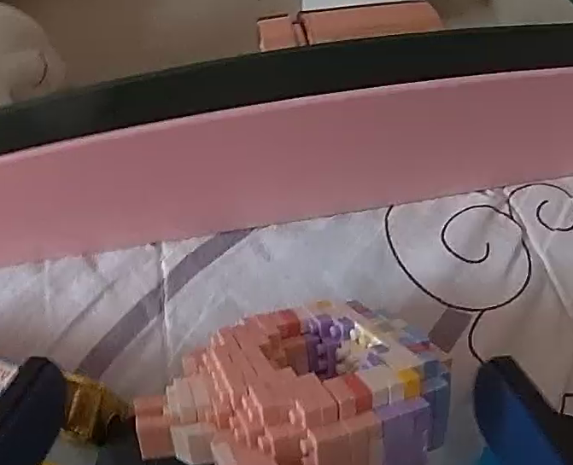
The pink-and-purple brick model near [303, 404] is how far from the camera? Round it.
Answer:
3 inches.
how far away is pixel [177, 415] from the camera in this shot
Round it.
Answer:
4 inches.
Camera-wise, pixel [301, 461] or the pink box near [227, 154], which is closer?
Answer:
Pixel [301, 461].
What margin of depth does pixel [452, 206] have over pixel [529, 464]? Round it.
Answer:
3 inches.
